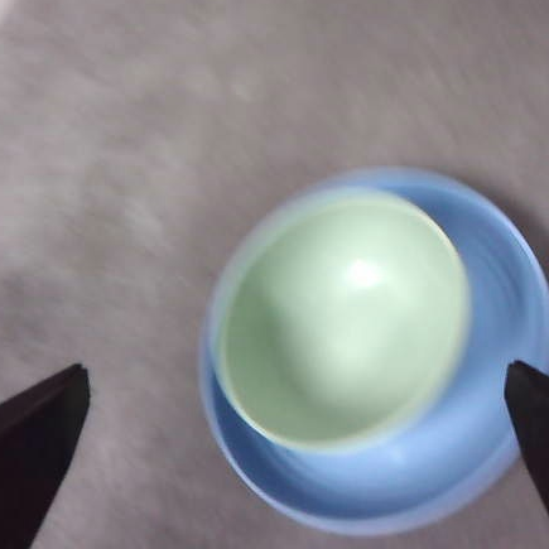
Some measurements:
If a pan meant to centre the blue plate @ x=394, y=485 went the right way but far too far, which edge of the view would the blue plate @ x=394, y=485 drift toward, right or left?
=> left
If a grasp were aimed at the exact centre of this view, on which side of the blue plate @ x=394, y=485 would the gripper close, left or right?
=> left
